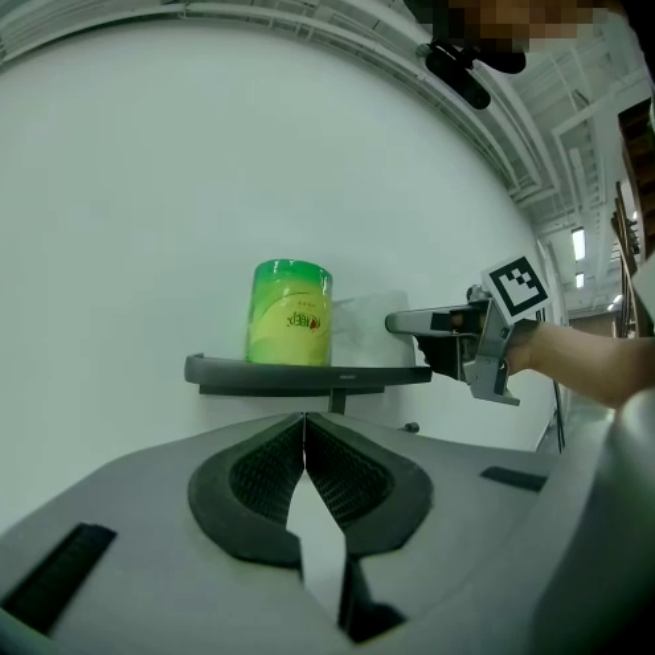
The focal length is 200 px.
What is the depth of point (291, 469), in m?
0.090
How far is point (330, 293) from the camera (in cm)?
20.9
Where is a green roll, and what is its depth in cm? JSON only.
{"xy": [291, 291], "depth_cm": 18.4}
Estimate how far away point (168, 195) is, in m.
0.232
